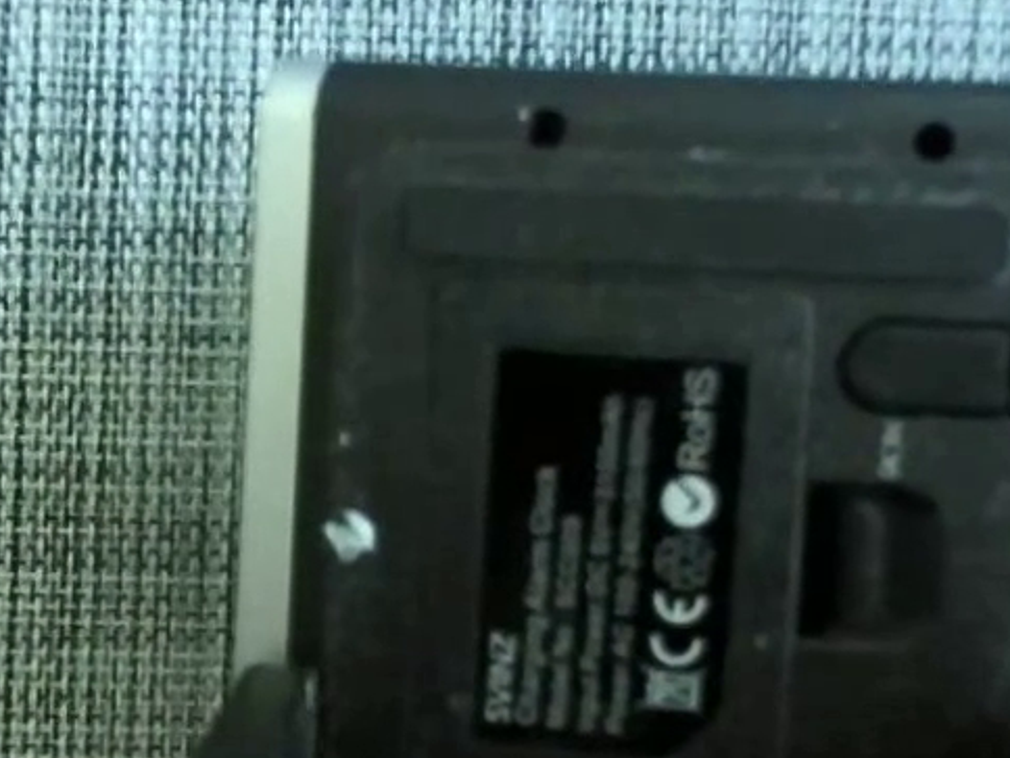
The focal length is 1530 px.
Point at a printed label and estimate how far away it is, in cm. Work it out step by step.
Position in the image: (618, 429)
Opposite edges: (595, 750), (622, 359)
Size in pixels = √((622 − 595)² + (750 − 359)²) = 392 px
Physical size ≈ 3.9 cm
Depth = focal length × physical size / size in pixels = 1530 × 3.9 / 392 = 15.2 cm
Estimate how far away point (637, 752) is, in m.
0.153
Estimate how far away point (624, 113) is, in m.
0.150
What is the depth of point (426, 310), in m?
0.151
